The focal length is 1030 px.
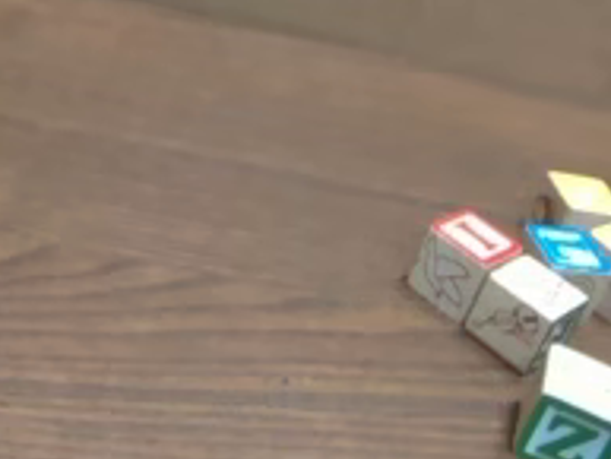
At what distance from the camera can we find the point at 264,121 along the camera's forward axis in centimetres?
52.0

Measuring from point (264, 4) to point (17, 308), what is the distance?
317 millimetres

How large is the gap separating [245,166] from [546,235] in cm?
13.7

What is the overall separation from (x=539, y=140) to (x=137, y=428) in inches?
13.59

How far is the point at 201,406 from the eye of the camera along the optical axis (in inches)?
13.68

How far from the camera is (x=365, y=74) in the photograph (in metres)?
0.605

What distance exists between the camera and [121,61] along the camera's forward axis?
0.532 meters

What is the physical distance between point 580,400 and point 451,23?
0.330 meters

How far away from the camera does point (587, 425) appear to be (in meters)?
0.359

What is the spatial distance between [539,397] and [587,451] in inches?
0.97

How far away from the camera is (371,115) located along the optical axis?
0.563m

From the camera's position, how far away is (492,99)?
627mm

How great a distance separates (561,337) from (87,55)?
273 mm

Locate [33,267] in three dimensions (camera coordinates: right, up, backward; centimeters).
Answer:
(-10.2, -1.4, -37.8)

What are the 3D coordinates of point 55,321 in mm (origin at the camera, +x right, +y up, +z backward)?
(-88, -32, -358)

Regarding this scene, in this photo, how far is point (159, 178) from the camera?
45.1 centimetres

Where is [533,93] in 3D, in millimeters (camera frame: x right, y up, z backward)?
(141, 86, -654)

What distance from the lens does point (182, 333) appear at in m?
0.374
